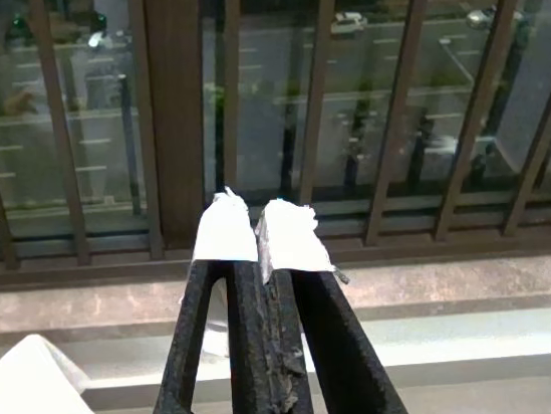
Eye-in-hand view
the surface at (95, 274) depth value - 111 cm
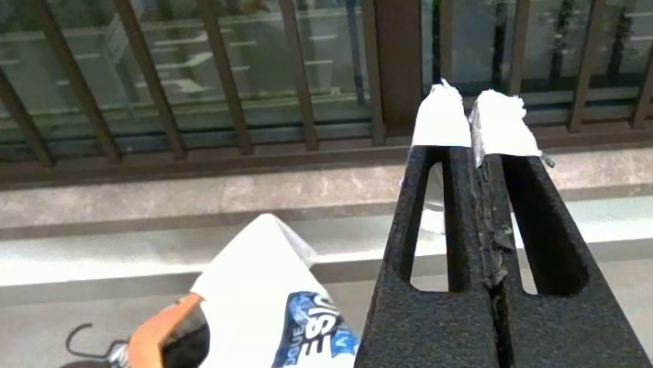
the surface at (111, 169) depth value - 120 cm
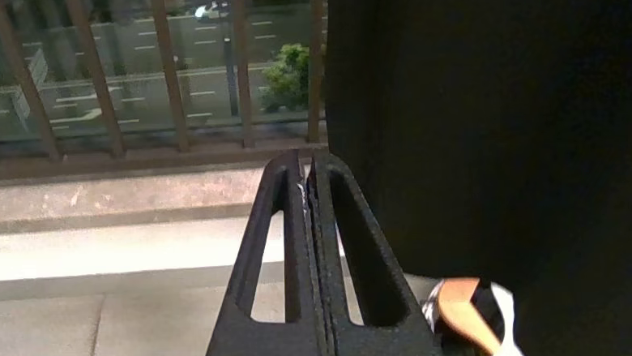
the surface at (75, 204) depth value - 97 cm
